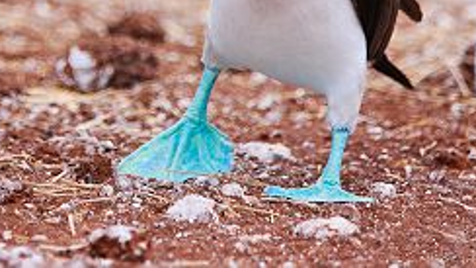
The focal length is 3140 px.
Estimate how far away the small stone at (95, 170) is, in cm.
740.6
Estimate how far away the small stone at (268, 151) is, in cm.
809.4
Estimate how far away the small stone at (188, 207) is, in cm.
663.3
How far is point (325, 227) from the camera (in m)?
6.50
